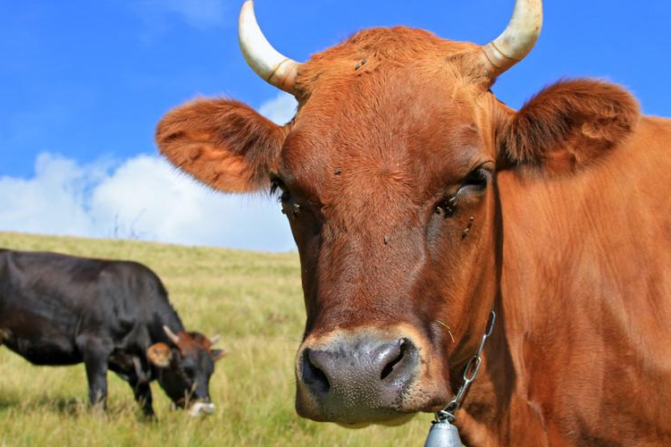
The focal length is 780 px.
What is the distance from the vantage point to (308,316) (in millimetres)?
2879

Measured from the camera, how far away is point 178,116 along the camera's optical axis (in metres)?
3.83

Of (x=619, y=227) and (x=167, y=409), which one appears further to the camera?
(x=167, y=409)

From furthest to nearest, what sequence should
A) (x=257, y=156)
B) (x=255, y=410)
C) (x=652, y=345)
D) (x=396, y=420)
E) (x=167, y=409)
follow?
(x=167, y=409) > (x=255, y=410) > (x=257, y=156) > (x=652, y=345) > (x=396, y=420)

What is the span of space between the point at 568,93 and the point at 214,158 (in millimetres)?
1704

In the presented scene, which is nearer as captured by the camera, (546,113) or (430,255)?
(430,255)

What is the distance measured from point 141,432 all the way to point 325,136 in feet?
19.1

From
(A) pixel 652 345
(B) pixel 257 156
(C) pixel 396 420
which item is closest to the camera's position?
(C) pixel 396 420

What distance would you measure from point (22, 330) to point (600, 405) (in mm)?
10218

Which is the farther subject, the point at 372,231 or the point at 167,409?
the point at 167,409

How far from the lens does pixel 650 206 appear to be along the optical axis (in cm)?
343

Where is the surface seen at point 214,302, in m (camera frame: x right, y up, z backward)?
(-3.24, -2.13, -21.23)

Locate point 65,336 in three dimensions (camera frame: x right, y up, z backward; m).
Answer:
(-3.94, -1.66, -11.63)

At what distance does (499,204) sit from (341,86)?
811 millimetres

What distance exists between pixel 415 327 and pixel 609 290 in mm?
1252

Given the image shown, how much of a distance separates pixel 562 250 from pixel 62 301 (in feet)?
32.2

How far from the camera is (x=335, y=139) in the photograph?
2870 millimetres

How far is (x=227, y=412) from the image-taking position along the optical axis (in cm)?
873

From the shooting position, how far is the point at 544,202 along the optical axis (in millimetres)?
3643

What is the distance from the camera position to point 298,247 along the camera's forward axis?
10.4 feet

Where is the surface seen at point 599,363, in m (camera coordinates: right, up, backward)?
(1.12, -0.60, -3.27)

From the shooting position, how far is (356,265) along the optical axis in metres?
2.58

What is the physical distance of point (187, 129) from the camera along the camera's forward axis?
382 centimetres
